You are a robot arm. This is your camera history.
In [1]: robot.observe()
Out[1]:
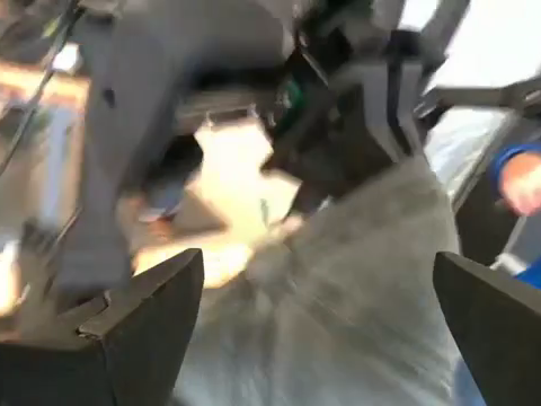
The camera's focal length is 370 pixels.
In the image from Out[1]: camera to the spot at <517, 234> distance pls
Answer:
153.0 cm.
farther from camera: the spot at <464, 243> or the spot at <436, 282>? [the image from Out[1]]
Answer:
The spot at <464, 243>.
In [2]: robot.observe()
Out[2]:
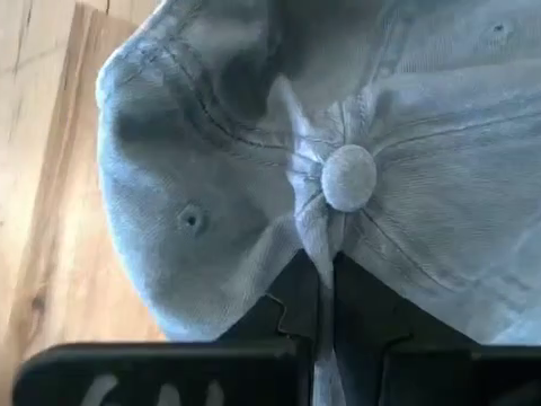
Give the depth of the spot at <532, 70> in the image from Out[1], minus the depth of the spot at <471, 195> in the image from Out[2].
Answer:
174.1 cm.
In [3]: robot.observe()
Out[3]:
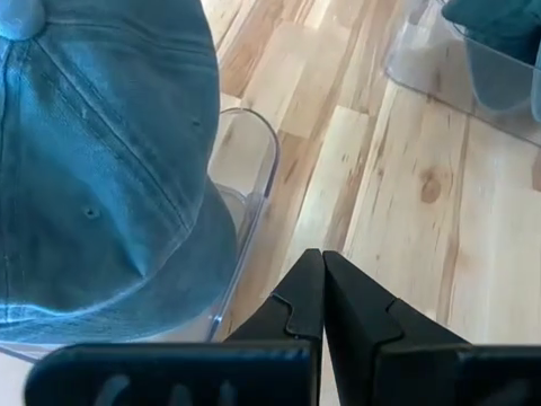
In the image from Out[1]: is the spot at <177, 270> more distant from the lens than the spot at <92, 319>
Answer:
Yes.
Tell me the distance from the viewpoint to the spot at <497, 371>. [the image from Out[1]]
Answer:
7.7 cm.
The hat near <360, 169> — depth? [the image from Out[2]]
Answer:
10.4 cm.
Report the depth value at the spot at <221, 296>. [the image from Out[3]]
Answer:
28.8 cm.
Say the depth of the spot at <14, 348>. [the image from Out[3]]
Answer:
27.0 cm.
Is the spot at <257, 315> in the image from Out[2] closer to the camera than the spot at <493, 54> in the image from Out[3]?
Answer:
Yes.
